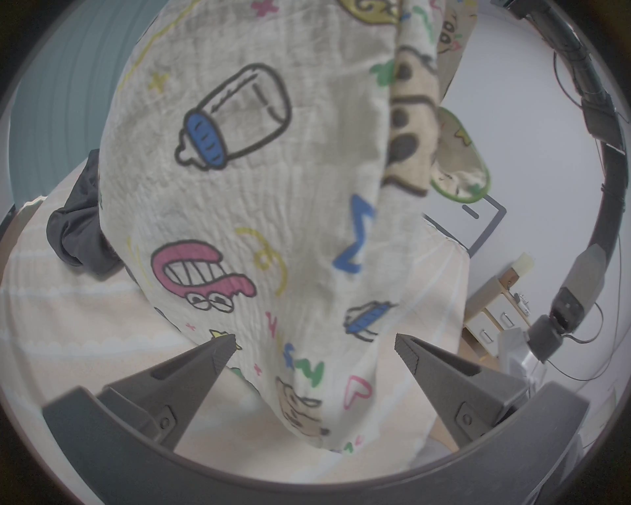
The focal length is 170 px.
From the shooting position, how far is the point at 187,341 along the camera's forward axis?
0.13 m
